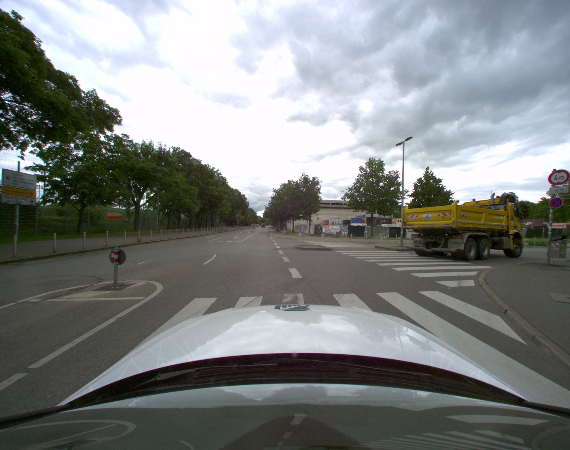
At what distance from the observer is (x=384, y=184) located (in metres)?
29.4

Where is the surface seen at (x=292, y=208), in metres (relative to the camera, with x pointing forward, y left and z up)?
(37.36, -0.61, 2.66)

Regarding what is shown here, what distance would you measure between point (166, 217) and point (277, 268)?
40.2 metres

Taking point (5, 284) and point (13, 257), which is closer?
point (5, 284)

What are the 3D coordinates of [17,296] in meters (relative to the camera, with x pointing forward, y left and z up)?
(4.54, 5.76, -1.54)

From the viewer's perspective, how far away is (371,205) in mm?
28190

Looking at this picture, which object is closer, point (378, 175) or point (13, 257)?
point (13, 257)

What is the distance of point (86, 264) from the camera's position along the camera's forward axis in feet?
27.0

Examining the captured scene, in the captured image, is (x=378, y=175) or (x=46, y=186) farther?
(x=378, y=175)

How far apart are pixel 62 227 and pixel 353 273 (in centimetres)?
2692

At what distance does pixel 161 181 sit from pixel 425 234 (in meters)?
26.6

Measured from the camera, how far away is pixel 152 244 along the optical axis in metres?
15.9

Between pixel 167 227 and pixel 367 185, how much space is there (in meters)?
32.5

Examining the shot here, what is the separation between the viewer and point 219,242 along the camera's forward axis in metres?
19.6

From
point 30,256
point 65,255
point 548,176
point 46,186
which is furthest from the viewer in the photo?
point 46,186

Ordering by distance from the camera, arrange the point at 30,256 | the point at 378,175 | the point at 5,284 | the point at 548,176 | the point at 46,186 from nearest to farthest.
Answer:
the point at 5,284, the point at 548,176, the point at 30,256, the point at 46,186, the point at 378,175

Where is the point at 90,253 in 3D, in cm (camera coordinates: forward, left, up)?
(1107, 1029, -152)

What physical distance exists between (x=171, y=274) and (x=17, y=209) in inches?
864

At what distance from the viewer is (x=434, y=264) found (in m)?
8.62

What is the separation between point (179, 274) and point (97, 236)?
61.2 ft

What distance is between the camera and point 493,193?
12543mm

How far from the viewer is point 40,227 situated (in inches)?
725

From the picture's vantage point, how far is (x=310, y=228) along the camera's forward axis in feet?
124
